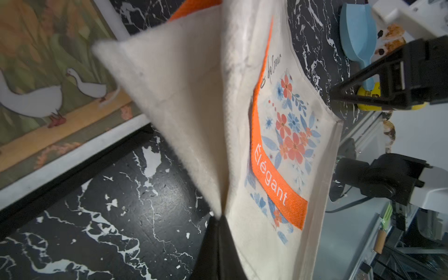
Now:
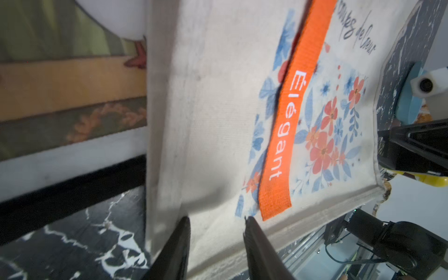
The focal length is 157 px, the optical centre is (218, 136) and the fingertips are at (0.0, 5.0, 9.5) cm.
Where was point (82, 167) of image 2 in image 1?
[44, 179]
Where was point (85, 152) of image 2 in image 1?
[43, 172]
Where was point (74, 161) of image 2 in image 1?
[39, 177]
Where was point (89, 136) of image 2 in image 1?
[43, 164]
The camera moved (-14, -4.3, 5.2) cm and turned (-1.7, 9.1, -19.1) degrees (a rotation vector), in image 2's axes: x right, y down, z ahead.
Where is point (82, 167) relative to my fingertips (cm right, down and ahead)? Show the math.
Same point in image 1: (44, 179)
Lens distortion: small
Without the rotation = (44, 179) rotated by (1.7, -9.1, 19.1) degrees = (-29, 106)
Parallax in x = -29 - 82 = -111 px
Pixels from centre = -29 - 218 = -247 px
Depth = (focal length · move right - pixels from centre · move ahead) / parallax = (157 · (-14) - (-247) · 5.2) / (-111) = (-2198 - (-1284.4)) / (-111) = -913.6 / (-111) = 8.2 cm
Right of the camera = (x - centre x) · depth / focal length = (82 - 218) · 8.2 / 157 = -7.1 cm
Down from the camera = (y - centre y) · depth / focal length = (167 - 136) · 8.2 / 157 = 1.6 cm
Offset = (right, down, depth) - fingertips = (-7.1, 1.6, 8.2) - (0.0, 5.0, 9.5) = (-7.1, -3.4, -1.3) cm
Between the fingers? no
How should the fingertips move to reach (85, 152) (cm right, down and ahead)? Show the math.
Same point in image 1: (43, 172)
Lens distortion: small
Without the rotation = (43, 172) rotated by (1.7, -9.1, 19.1) degrees = (-27, 97)
Parallax in x = -27 - 85 = -112 px
Pixels from centre = -27 - 218 = -245 px
Depth = (focal length · move right - pixels from centre · move ahead) / parallax = (157 · (-14) - (-245) · 5.2) / (-112) = (-2198 - (-1274)) / (-112) = -924 / (-112) = 8.2 cm
Right of the camera = (x - centre x) · depth / focal length = (85 - 218) · 8.2 / 157 = -6.9 cm
Down from the camera = (y - centre y) · depth / focal length = (152 - 136) · 8.2 / 157 = 0.8 cm
Offset = (right, down, depth) - fingertips = (-6.9, 0.8, 8.2) - (0.0, 5.0, 9.5) = (-6.9, -4.2, -1.3) cm
Between the fingers? no
